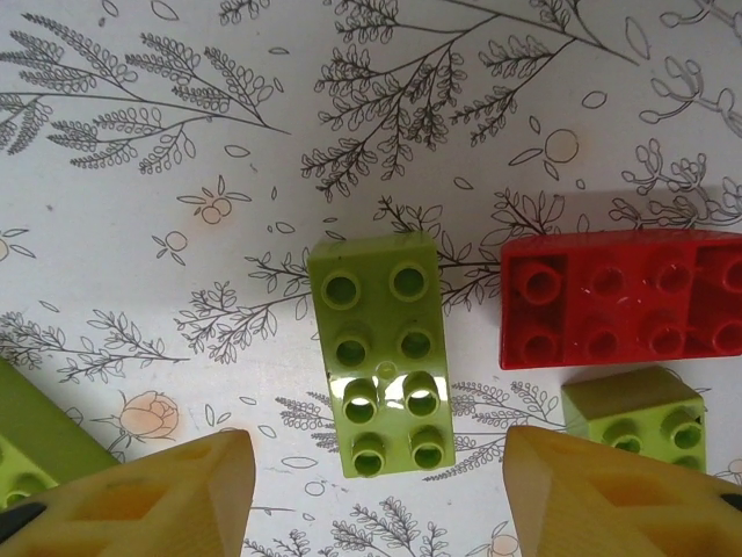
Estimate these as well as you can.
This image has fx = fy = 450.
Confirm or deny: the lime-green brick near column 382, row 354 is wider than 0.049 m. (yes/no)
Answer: no
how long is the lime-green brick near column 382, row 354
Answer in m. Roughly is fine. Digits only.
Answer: 0.07
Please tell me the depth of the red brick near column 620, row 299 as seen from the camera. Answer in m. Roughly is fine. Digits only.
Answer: 0.11
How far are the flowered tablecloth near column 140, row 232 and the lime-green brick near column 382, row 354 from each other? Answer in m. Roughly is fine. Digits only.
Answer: 0.08
